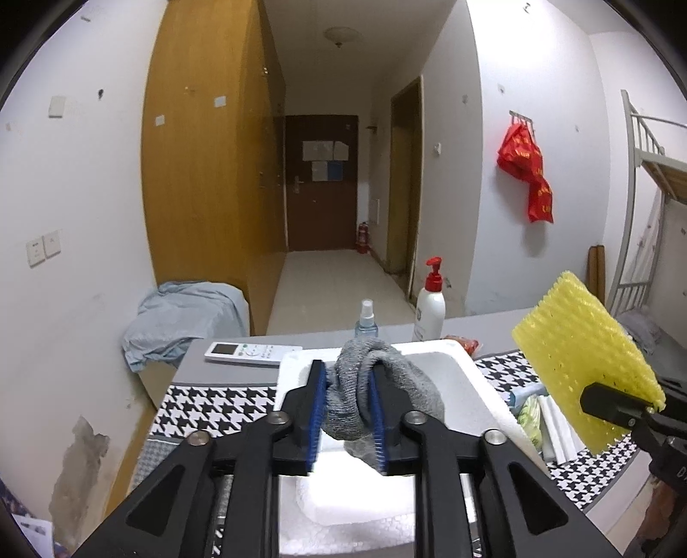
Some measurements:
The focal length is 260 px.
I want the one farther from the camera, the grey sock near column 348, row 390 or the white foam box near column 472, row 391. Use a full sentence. Measured from the camera, the farther of the grey sock near column 348, row 390 and the white foam box near column 472, row 391 is the white foam box.
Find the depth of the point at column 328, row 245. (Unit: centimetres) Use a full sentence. In camera coordinates, the point at column 328, row 245 has a depth of 395.6 cm.
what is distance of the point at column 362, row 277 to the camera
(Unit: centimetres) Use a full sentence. The distance from the camera to the point at column 362, row 277 is 298.9 cm.
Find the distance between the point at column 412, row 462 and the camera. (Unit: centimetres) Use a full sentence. From the viewpoint of this photo, the point at column 412, row 462 is 6.4 cm away.
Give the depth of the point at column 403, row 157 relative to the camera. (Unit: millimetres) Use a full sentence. In this image, the depth of the point at column 403, row 157 is roughly 2446 mm.
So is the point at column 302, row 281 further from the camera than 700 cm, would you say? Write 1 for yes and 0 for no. 0
